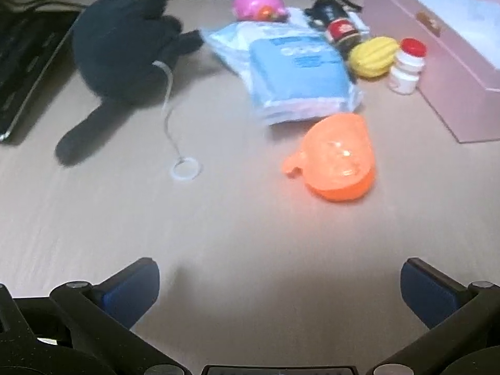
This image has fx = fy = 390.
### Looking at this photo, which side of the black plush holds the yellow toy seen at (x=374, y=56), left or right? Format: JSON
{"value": "right"}

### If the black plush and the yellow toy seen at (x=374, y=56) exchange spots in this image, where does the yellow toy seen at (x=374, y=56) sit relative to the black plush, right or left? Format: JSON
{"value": "left"}

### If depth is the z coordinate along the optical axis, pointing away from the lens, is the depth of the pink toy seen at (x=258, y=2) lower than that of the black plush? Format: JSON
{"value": "no"}

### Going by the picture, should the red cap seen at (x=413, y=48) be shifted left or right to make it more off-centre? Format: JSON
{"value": "right"}

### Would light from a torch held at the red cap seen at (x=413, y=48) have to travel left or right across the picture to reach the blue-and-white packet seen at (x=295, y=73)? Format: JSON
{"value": "left"}

